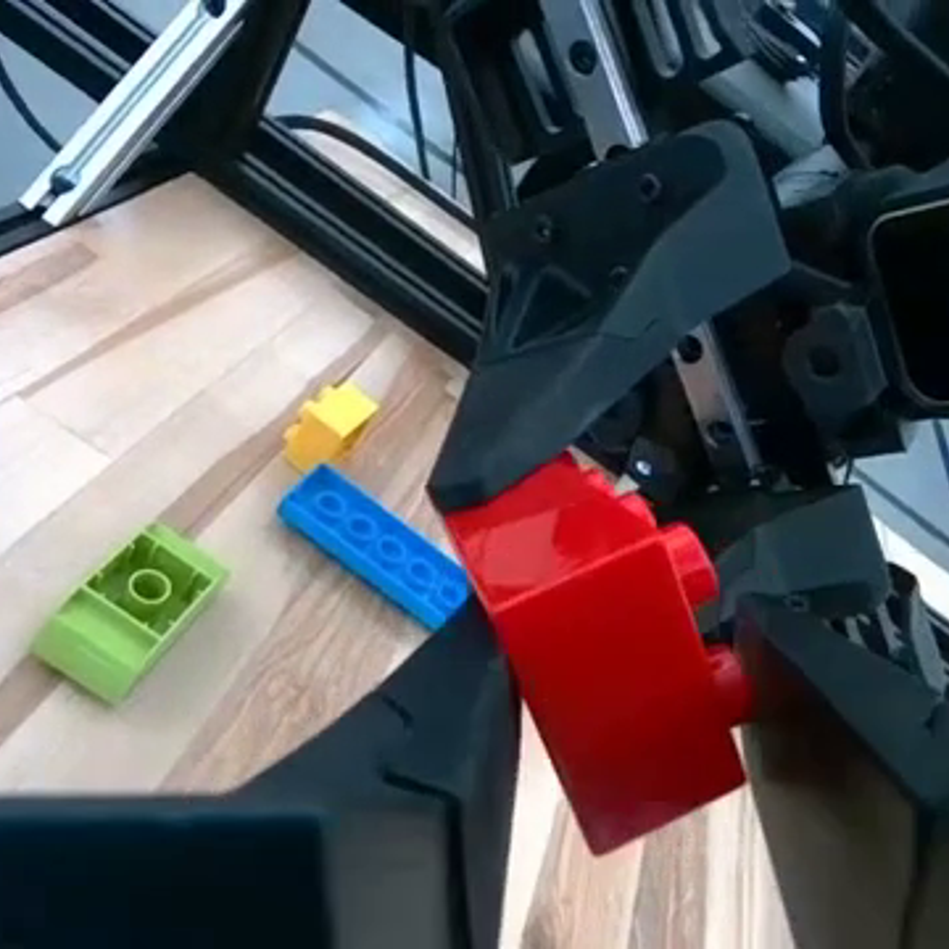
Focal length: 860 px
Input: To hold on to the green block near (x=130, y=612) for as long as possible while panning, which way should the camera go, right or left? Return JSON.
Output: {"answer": "left"}
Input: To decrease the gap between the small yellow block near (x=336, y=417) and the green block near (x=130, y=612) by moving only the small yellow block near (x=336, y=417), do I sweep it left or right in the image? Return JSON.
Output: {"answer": "left"}
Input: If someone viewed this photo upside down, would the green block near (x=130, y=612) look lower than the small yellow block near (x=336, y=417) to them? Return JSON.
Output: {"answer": "no"}
